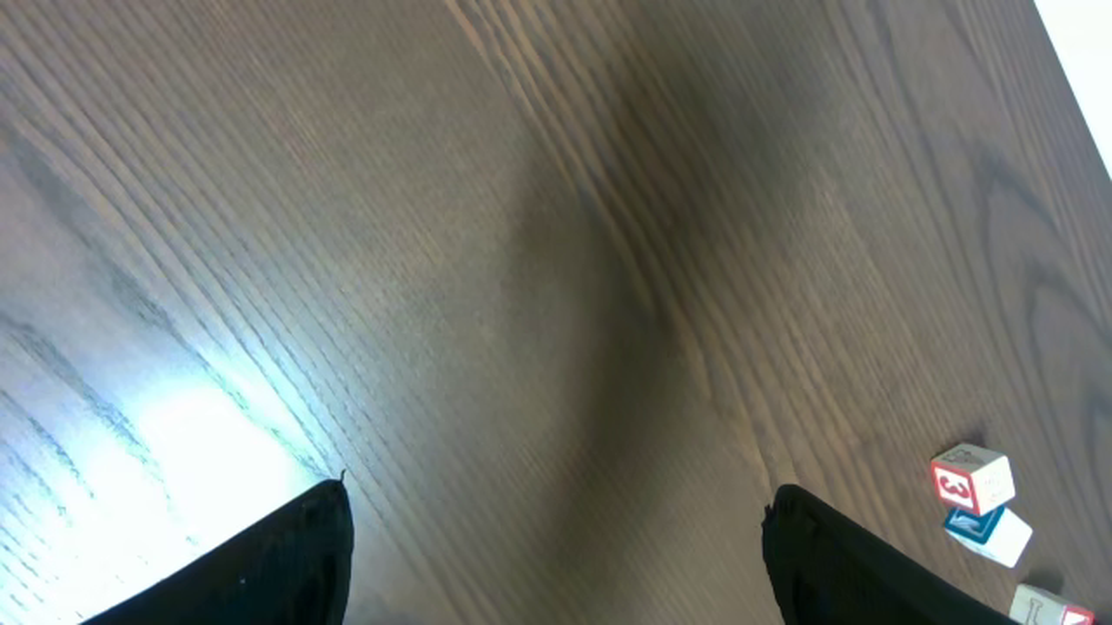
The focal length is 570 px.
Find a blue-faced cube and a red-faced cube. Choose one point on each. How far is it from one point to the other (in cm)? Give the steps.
Blue-faced cube: at (994, 535), depth ≈ 35.4 cm
Red-faced cube: at (970, 469), depth ≈ 35.3 cm
Offset in the image plane ≈ 4.5 cm
Depth offset = 35.4 - 35.3 = 0.1 cm
Distance = √(offset in the image plane² + depth offset²) = √(4.5² + 0.1²) = 4.5 cm
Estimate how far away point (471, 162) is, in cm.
28.5
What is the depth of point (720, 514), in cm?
33.3
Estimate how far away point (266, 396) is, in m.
0.263
